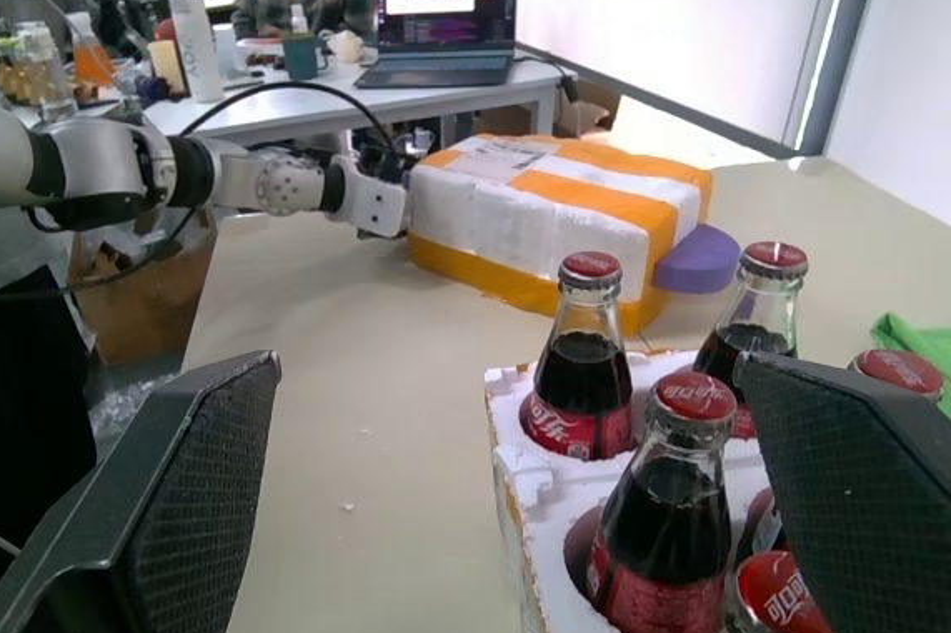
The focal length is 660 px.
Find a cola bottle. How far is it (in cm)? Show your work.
Location: (575, 415)
Edge pixels: (576, 254), (576, 457)
Apparent size = 457 - 254 = 203 px
Actual size ≈ 10.0 cm
Depth = focal length * actual size / apparent size = 660 * 10.0 / 203 = 32.5 cm
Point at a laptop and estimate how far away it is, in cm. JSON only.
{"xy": [448, 7], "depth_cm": 163.4}
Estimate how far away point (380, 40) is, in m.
1.68
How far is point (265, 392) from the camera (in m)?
0.10
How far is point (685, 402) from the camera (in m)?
0.21
